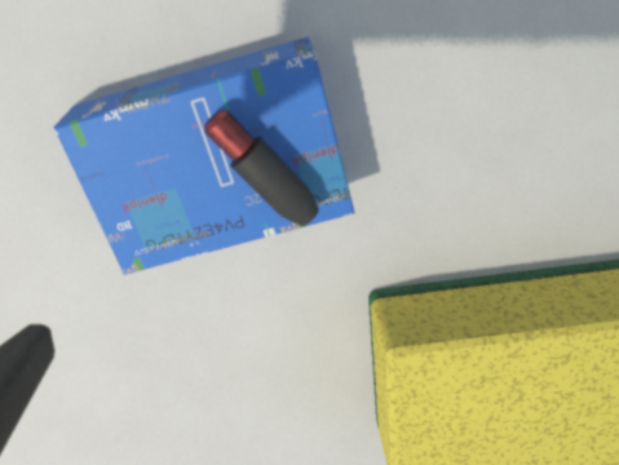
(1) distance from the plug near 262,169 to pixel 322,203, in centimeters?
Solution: Roughly 3 centimeters
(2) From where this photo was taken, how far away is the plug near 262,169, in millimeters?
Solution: Roughly 179 millimeters
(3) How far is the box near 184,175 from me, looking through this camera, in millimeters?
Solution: Roughly 191 millimeters
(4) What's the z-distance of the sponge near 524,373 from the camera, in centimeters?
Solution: Roughly 22 centimeters
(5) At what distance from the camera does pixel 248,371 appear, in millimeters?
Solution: Roughly 260 millimeters
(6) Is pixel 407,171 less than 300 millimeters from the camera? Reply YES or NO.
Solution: YES
